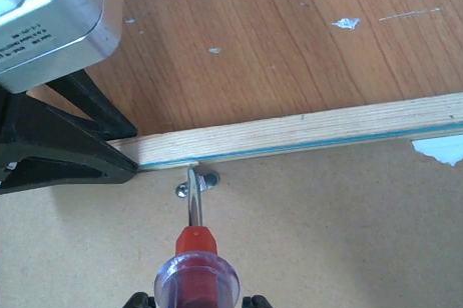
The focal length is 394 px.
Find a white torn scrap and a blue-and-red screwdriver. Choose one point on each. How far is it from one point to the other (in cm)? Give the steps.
White torn scrap: at (450, 146), depth ≈ 18.5 cm
Blue-and-red screwdriver: at (196, 299), depth ≈ 9.8 cm
Offset in the image plane ≈ 12.9 cm
Depth offset = 18.5 − 9.8 = 8.7 cm
Straight-line distance = √(offset in the image plane² + depth offset²) = √(12.9² + 8.7²) = 15.6 cm
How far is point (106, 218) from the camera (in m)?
0.213
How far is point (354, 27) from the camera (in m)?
0.204
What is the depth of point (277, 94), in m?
0.209
